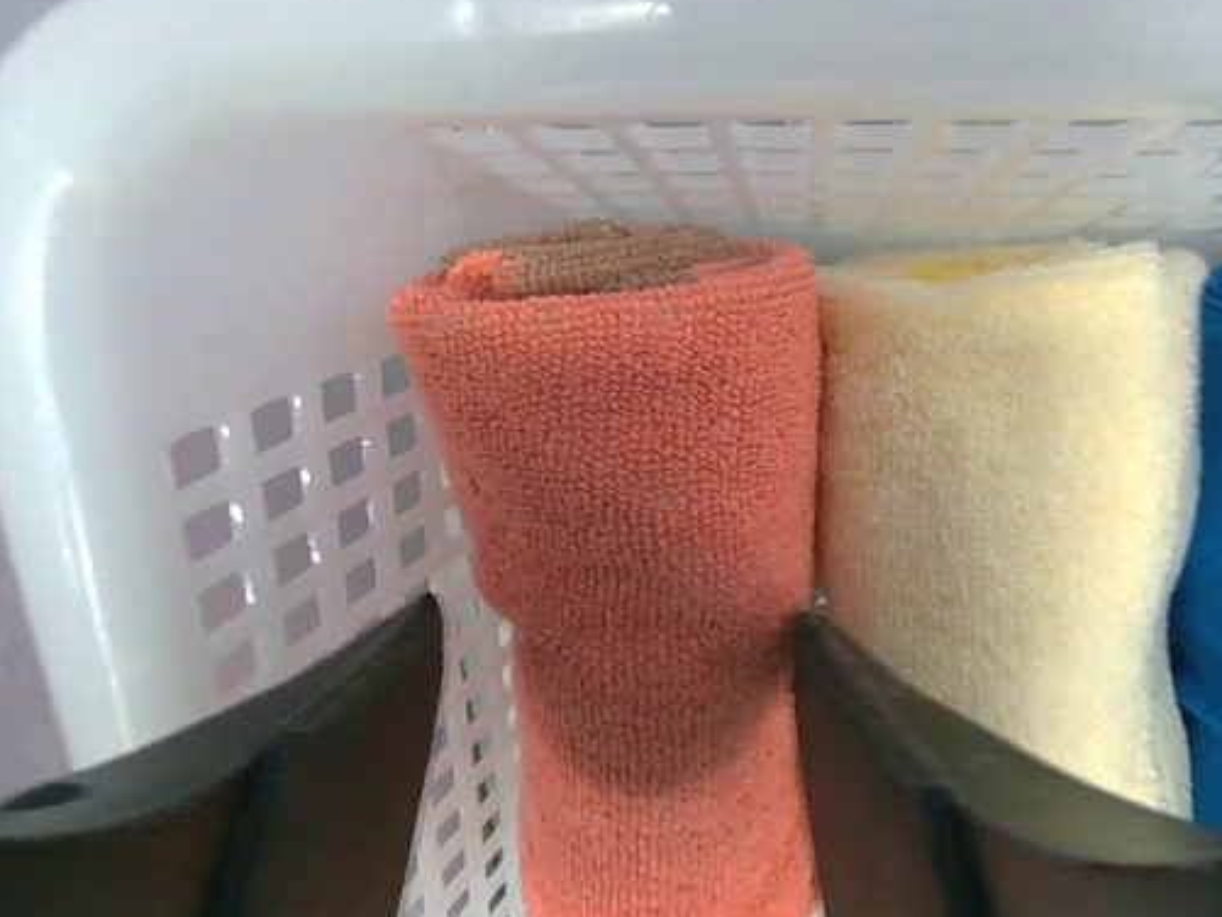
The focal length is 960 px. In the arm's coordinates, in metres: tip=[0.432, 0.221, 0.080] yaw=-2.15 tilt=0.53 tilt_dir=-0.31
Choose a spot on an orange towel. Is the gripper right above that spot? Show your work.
Orange towel: pixel (613, 388)
Where the gripper would land: (617, 629)
Offset right in the picture: about 0.001 m
Offset up in the picture: about 0.040 m
Picture right, in the arm's axes = (cos(yaw), sin(yaw)) = (cos(-2.15), sin(-2.15)) = (-0.547, -0.837)
Picture up, in the arm's axes = (-sin(yaw), cos(yaw)) = (0.837, -0.547)
Move = offset right * picture right + offset up * picture up = 0.001 * (-0.547, -0.837) + 0.040 * (0.837, -0.547) = (0.033, -0.023) m
Goal = tip + move = (0.432, 0.221) + (0.033, -0.023) = (0.465, 0.198) m
Distance to move = sqrt(0.033^2 + (-0.023)^2) = 0.040 m
Lined up (within 0.02 m)? 0.040 >= 0.02, so no
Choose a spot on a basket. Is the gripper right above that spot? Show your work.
Basket: pixel (171, 193)
Where the gripper would land: (617, 629)
Offset right in the picture: about -0.040 m
Offset up in the picture: about 0.066 m
Picture right, in the arm's axes = (cos(yaw), sin(yaw)) = (cos(-2.15), sin(-2.15)) = (-0.547, -0.837)
Picture up, in the arm's axes = (-sin(yaw), cos(yaw)) = (0.837, -0.547)
Move = offset right * picture right + offset up * picture up = -0.040 * (-0.547, -0.837) + 0.066 * (0.837, -0.547) = (0.077, -0.003) m
Goal = tip + move = (0.432, 0.221) + (0.077, -0.003) = (0.509, 0.218) m
Distance to move = sqrt(0.077^2 + (-0.003)^2) = 0.077 m
Lined up (within 0.02 m)? 0.077 >= 0.02, so no
